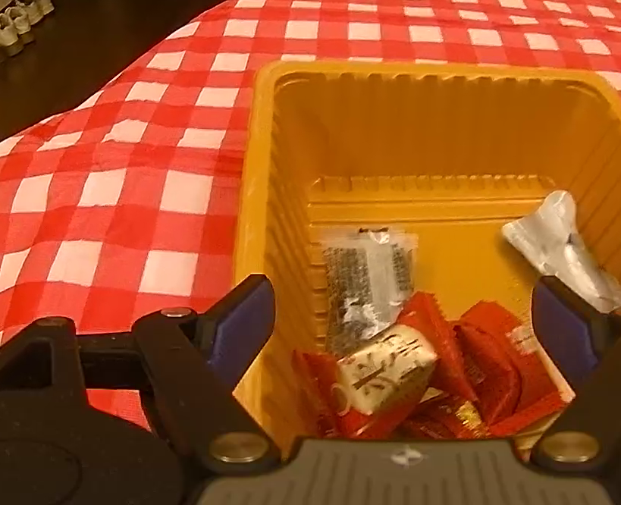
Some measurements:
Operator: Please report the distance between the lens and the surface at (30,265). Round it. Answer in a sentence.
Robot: The camera is 30 centimeters from the surface at (30,265).
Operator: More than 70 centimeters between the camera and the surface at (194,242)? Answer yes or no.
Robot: no
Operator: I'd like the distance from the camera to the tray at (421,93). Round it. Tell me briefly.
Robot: Roughly 31 centimeters.
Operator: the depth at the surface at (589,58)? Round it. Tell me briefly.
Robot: Close to 46 centimeters.
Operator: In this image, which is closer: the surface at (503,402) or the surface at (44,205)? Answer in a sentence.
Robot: The surface at (503,402) is closer to the camera.
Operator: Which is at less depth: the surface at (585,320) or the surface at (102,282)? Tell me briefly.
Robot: The surface at (585,320), by the look of it.
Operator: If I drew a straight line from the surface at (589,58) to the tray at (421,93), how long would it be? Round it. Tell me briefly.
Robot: Close to 26 centimeters.
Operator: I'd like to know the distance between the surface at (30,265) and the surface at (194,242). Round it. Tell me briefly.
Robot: Close to 10 centimeters.
